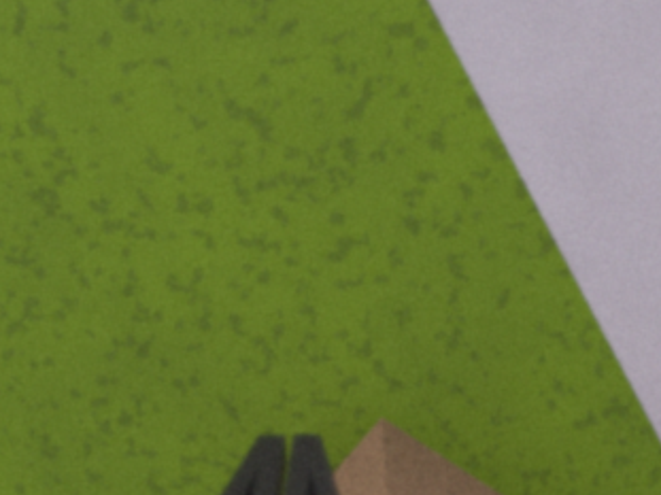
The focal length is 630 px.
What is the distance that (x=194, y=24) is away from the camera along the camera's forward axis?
0.177 m

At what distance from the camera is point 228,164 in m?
0.189

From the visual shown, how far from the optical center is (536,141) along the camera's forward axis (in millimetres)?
184

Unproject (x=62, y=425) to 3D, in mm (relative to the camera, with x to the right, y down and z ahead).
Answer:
(-93, 62, 220)

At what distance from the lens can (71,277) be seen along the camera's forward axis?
20.3 centimetres

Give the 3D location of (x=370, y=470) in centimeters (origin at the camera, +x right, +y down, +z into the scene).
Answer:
(1.2, 6.9, 19.5)

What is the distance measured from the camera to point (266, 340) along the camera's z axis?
207 mm

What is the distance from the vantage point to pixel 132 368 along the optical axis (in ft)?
0.696

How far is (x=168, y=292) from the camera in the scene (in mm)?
203

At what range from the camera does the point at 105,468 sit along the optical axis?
0.225 meters

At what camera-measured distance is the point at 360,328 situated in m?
0.204
